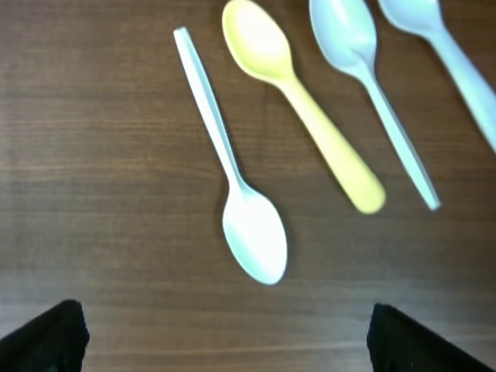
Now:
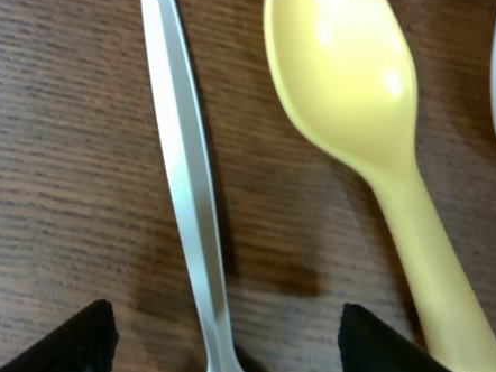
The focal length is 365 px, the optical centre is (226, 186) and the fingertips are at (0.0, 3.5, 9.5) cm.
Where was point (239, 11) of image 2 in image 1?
[214, 31]
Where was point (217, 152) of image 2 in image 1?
[216, 90]
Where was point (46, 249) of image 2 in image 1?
[149, 147]
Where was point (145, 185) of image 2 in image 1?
[188, 110]
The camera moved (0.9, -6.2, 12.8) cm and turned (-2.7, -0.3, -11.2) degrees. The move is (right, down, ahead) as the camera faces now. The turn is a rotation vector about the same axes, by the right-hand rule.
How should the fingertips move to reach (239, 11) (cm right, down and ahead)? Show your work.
Match in image 1: (214, 31)
Lens distortion: small
Without the rotation = (214, 31) rotated by (2.7, 0.3, 11.2) degrees = (248, 11)
Parallax in x = 248 - 239 = 9 px, too small to triangulate
Estimated depth ≈ 9.3 cm
Right of the camera = (x - centre x) × depth / focal length = (239 - 226) × 9.3 / 365 = 0.3 cm
Down from the camera = (y - centre y) × depth / focal length = (11 - 186) × 9.3 / 365 = -4.5 cm
From the fingertips = (right, down, depth) - fingertips = (0.3, -4.5, 9.3) - (0.0, 3.5, 9.5) = (0.3, -8.0, -0.2) cm
If I closed now, would that point be between the fingertips? no
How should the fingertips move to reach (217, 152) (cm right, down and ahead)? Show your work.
Match in image 1: (216, 90)
Lens distortion: small
Without the rotation = (216, 90) rotated by (2.7, 0.3, 11.2) degrees = (239, 72)
Parallax in y = 72 - 152 = -80 px
Pixels from centre = 72 - 186 = -114 px
Depth = (focal length × move down - pixels from centre × move ahead) / parallax = (365 × (-6.2) - (-114) × 12.8) / (-80) = (-2263 - (-1459.2)) / (-80) = -803.8 / (-80) = 10.0 cm
Right of the camera = (x - centre x) × depth / focal length = (217 - 226) × 10.0 / 365 = -0.2 cm
Down from the camera = (y - centre y) × depth / focal length = (152 - 186) × 10.0 / 365 = -0.9 cm
From the fingertips = (right, down, depth) - fingertips = (-0.2, -0.9, 10.0) - (0.0, 3.5, 9.5) = (-0.2, -4.4, 0.5) cm
If I closed now, would that point be between the fingertips? no
